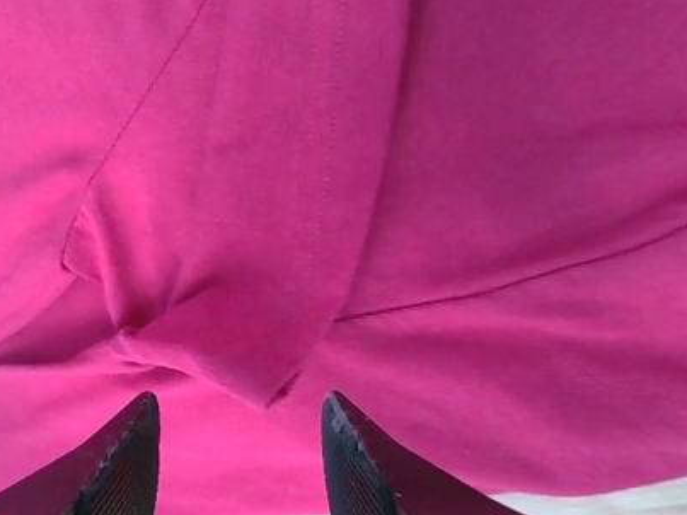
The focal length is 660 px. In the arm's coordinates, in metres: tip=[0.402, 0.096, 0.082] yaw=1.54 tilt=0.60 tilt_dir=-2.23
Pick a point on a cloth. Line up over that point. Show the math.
Cloth: at (456, 171)
Going straight down, the gripper lands at: (338, 303)
Gap right in the image: about 0.027 m
Gap up in the image: about 0.042 m
Image right, in the arm's axes = (cos(yaw), sin(yaw)) = (cos(1.54), sin(1.54)) = (0.031, 1.000)
Image up, in the arm's axes = (-sin(yaw), cos(yaw)) = (-1.000, 0.031)
Move = gap right * image right + gap up * image up = 0.027 * (0.031, 1.000) + 0.042 * (-1.000, 0.031) = (-0.041, 0.028) m
Goal = tip + move = (0.402, 0.096) + (-0.041, 0.028) = (0.361, 0.124) m
Distance to move = sqrt((-0.041)^2 + 0.028^2) = 0.050 m
Lined up before moving (within 0.02 m)? 0.050 >= 0.02, so no
